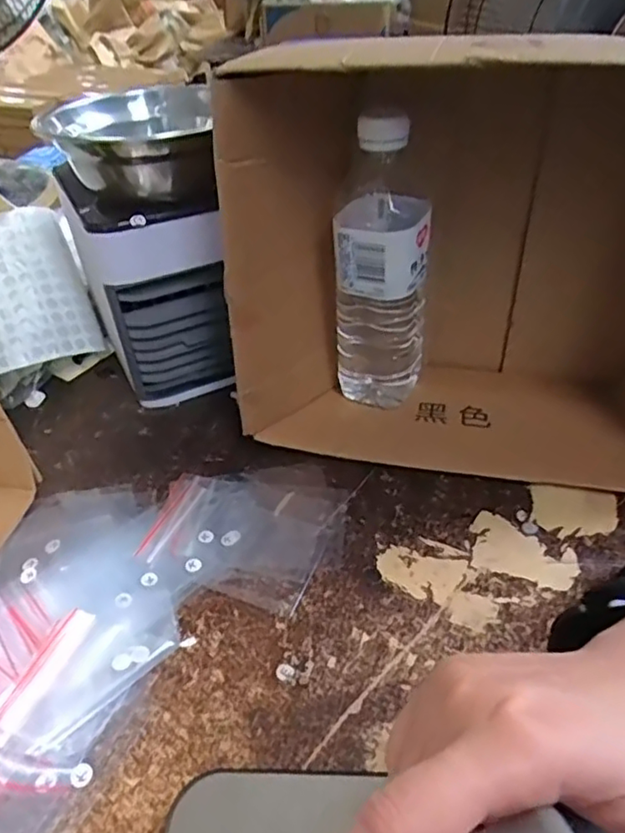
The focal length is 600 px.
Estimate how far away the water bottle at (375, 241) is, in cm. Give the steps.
Opposite edges: (386, 110), (384, 409)
Physical size: about 21.9 cm
Size in pixels = sqrt((386 - 384)^2 + (409 - 110)^2) = 299 px
Depth = focal length * physical size / size in pixels = 600 * 21.9 / 299 = 43.9 cm
